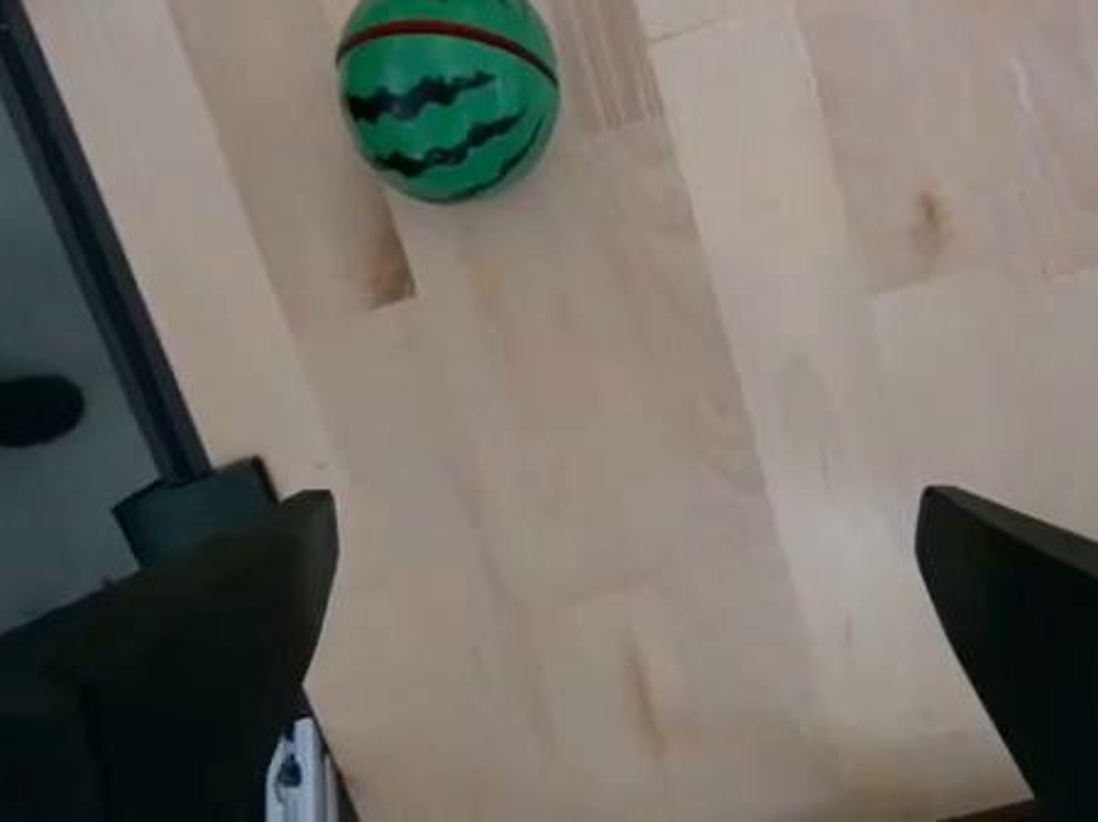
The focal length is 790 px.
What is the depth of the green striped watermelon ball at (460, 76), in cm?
20.7
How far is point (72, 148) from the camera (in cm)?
25.7
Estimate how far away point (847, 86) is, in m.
0.247
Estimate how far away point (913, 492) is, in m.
0.275
